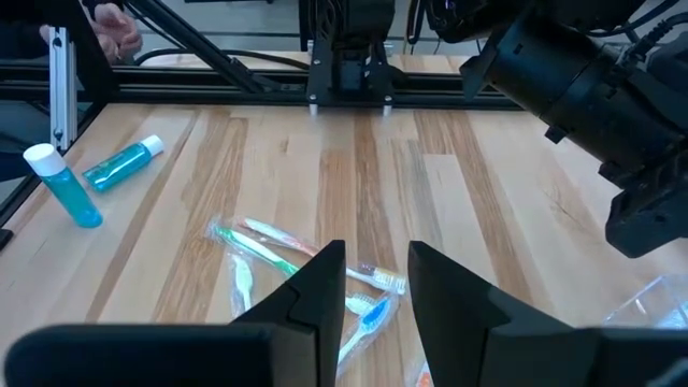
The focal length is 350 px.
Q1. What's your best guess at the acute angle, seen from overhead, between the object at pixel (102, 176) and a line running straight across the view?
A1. ~53 degrees

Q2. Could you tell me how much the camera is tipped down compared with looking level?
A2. ~47 degrees

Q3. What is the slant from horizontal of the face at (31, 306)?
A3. ~0 degrees

